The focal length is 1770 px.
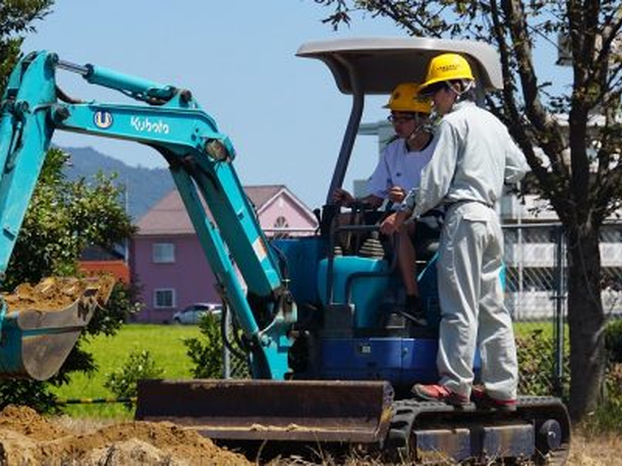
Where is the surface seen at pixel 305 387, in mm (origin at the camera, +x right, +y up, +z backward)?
(-32, -907, -10361)

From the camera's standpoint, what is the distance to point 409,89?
36.1 ft

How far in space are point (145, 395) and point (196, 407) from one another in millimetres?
400

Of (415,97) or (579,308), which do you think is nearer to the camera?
(415,97)

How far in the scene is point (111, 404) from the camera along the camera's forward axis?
1894 centimetres

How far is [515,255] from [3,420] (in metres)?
15.0

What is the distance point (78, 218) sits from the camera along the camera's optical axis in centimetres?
1565

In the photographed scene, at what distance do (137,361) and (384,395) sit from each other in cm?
881

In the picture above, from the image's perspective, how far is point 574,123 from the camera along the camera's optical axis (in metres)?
15.3

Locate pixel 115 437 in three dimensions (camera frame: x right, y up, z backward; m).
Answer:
(-1.14, -1.19, -10.27)

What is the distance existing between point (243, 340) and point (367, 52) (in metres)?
2.03

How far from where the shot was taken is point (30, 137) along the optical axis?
31.4 ft

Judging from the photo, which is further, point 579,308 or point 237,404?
point 579,308

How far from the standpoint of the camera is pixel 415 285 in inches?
429

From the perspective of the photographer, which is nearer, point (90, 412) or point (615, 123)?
point (615, 123)

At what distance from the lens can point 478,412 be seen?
11.1 m

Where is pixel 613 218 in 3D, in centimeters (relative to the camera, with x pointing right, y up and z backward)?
(289, 14, -1694)

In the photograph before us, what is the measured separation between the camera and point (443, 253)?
10.4m

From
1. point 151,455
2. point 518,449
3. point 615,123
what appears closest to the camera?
point 151,455

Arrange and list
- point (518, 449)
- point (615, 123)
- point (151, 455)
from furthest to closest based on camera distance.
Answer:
point (615, 123)
point (518, 449)
point (151, 455)

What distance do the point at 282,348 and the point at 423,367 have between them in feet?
3.09

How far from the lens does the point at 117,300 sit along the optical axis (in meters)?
16.5

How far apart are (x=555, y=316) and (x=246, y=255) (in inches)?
259
